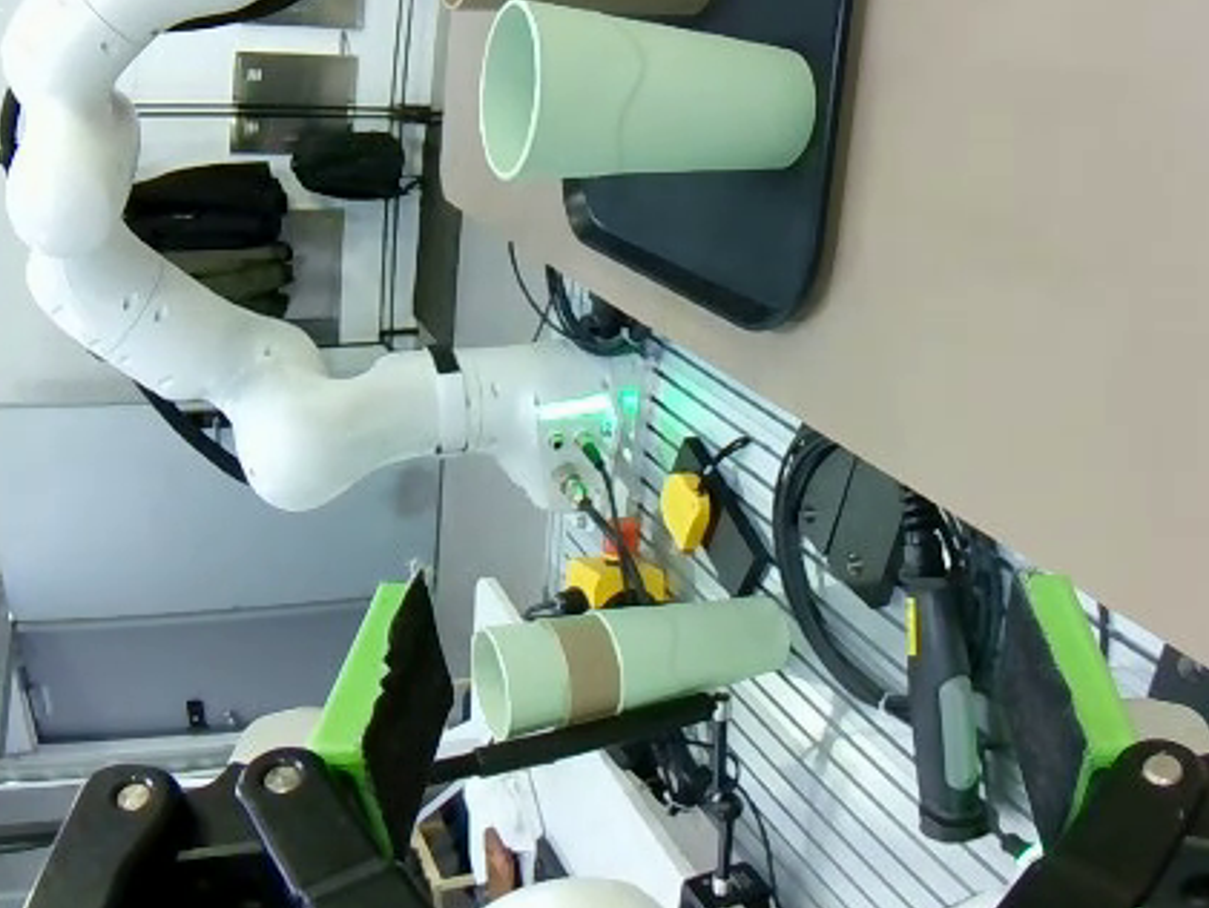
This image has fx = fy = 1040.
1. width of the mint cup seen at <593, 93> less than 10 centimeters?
Yes.
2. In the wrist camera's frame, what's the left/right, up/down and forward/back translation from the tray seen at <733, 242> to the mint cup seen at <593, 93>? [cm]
6.9 centimeters left, 5.7 centimeters up, 15.0 centimeters back.
